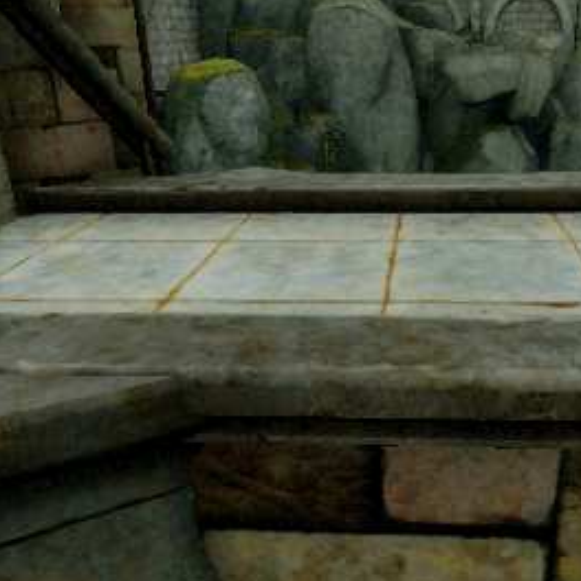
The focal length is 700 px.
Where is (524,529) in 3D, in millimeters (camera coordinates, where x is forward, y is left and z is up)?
(2917, -1025, -1038)

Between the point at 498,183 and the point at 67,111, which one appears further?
the point at 67,111

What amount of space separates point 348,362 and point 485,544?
1055mm

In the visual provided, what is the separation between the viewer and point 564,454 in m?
2.76

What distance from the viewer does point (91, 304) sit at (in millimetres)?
4317

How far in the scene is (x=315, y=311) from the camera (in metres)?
3.97

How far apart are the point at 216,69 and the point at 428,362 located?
16736 millimetres

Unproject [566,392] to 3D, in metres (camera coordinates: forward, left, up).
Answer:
(2.52, -1.04, -0.39)

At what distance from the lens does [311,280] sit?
4.48 meters

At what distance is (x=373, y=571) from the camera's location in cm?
313

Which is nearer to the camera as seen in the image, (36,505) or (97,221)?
(36,505)

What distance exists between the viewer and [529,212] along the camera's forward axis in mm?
5808

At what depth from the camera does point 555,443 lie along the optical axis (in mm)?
2667

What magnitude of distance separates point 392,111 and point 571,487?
18190 mm

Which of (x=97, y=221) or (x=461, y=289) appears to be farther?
(x=97, y=221)

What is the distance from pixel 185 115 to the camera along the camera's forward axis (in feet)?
58.8

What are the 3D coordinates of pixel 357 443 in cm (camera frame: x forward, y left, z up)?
(283, -29, -62)

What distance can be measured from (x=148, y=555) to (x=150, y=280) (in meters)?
1.97

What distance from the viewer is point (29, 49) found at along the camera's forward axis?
6.30 metres

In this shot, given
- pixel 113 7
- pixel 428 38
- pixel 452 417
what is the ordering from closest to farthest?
1. pixel 452 417
2. pixel 113 7
3. pixel 428 38

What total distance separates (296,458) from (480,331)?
0.97 metres

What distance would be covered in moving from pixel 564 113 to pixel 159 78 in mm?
12895

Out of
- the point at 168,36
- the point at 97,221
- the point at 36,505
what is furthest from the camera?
the point at 168,36
